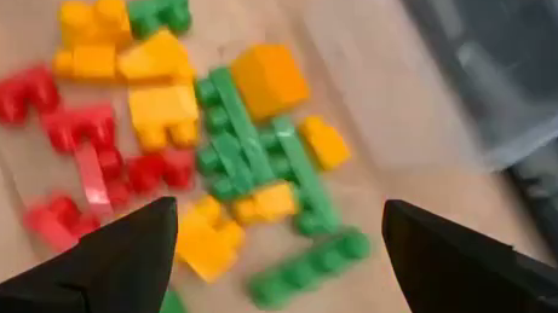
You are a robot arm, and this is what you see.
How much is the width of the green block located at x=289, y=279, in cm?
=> Around 3.1 cm across.
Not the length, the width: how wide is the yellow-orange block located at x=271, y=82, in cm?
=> About 6.5 cm.
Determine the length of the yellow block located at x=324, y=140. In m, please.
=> Estimated 0.057 m.
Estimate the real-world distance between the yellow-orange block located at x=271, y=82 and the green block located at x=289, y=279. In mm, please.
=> About 191 mm, straight-line.
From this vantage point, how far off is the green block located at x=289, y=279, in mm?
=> I'd say 377 mm.
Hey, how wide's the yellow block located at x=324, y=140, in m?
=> Roughly 0.033 m.
